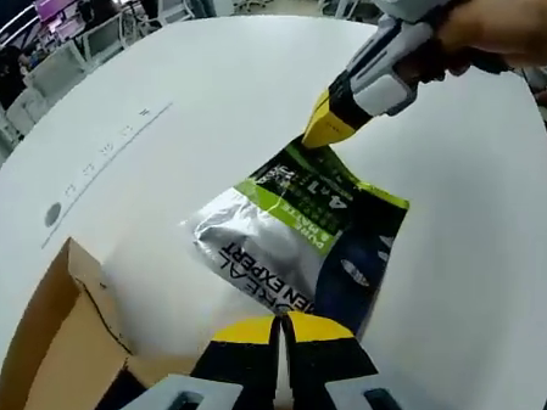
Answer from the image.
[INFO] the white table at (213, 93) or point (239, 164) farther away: the white table at (213, 93)
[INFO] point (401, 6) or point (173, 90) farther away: point (173, 90)
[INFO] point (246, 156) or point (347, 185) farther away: point (246, 156)
